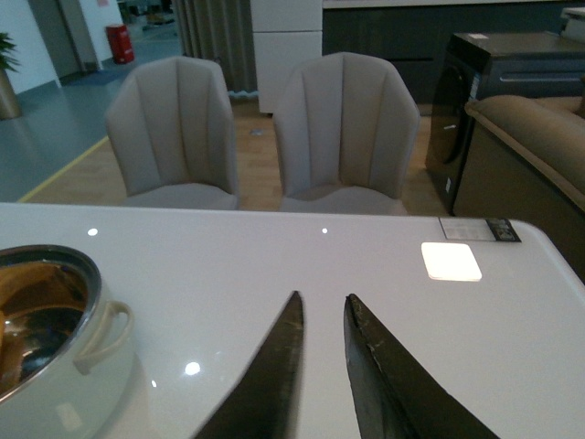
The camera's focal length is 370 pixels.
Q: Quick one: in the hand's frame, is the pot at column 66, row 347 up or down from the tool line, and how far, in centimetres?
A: 19.3 centimetres down.
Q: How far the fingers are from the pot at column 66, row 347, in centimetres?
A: Roughly 32.7 centimetres.
